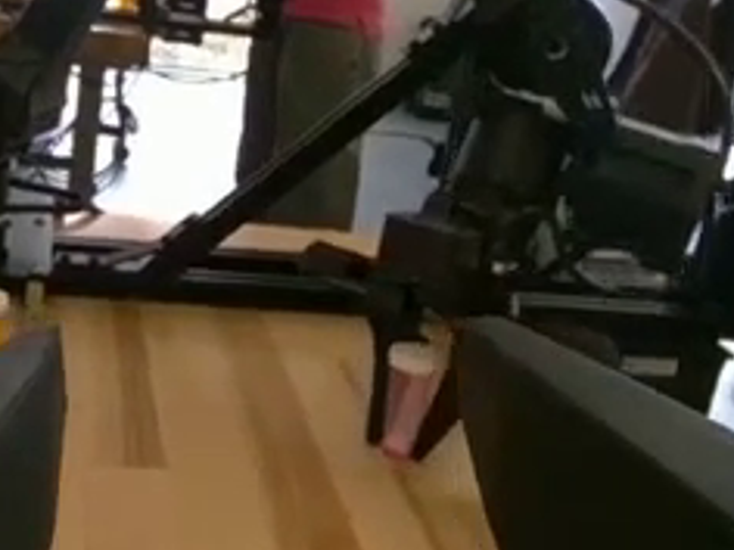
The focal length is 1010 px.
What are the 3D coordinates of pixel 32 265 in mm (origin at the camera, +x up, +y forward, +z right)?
(6, 693, -239)

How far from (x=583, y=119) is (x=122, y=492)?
31.5 cm

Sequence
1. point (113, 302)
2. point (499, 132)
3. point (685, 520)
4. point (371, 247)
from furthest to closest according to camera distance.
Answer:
1. point (371, 247)
2. point (113, 302)
3. point (499, 132)
4. point (685, 520)

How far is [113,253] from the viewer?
74.8 centimetres

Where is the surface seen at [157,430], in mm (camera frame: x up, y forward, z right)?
(-89, 571, -121)

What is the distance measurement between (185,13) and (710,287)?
1713 millimetres

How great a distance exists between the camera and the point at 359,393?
0.666 meters

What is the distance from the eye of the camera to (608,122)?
0.574m

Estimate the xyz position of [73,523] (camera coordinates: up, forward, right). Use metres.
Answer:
(-0.120, 0.476, -0.141)

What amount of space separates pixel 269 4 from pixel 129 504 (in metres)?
1.724

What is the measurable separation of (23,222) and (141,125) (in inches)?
111.37

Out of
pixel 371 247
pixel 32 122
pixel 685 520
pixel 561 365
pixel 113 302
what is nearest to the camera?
pixel 685 520

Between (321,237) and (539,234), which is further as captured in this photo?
(321,237)

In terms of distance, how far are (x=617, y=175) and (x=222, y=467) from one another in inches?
10.54

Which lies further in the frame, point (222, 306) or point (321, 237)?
point (321, 237)

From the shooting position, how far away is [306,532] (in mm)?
513

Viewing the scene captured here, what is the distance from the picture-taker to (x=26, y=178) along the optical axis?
0.709 meters

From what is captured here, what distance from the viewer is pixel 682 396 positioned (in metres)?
0.881

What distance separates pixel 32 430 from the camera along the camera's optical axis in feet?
0.278

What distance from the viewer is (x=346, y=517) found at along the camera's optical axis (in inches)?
21.10

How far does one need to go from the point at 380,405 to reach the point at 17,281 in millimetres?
278

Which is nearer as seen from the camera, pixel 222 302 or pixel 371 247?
pixel 222 302

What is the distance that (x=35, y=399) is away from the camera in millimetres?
86
